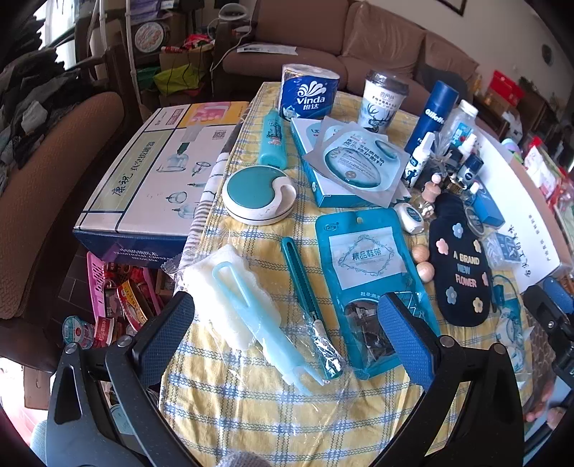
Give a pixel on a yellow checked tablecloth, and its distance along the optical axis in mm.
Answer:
(251, 402), 132 mm

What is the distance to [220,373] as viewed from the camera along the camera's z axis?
0.466 feet

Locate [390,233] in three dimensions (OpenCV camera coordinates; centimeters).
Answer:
(11.5, 0.2, 22.3)

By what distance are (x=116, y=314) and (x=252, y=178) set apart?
1.593 ft

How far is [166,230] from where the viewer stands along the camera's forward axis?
0.258 metres

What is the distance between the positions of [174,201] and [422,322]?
316mm

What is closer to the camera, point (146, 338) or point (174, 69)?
point (146, 338)

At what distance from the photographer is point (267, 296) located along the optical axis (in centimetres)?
16.3

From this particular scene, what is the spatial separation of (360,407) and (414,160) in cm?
29.4

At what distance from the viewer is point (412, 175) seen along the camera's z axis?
0.268 meters

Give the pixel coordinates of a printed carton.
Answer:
(154,180)

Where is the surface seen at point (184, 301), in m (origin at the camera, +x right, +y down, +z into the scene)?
(-0.047, 0.032, 0.091)

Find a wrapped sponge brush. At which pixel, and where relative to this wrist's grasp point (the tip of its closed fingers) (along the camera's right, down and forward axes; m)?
(248,309), offset (-0.027, 0.022, 0.022)

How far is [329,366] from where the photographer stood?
15.2cm

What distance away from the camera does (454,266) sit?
20.8cm

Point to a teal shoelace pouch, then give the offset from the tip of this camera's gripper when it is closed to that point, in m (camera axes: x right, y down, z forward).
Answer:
(370, 273), offset (0.081, 0.005, 0.068)

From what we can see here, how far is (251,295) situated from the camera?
0.517 feet

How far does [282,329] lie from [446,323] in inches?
7.07

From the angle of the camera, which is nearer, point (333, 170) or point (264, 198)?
point (264, 198)

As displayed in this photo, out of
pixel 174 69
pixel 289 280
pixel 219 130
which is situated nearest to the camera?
pixel 289 280

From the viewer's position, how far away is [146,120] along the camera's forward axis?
73.0 cm
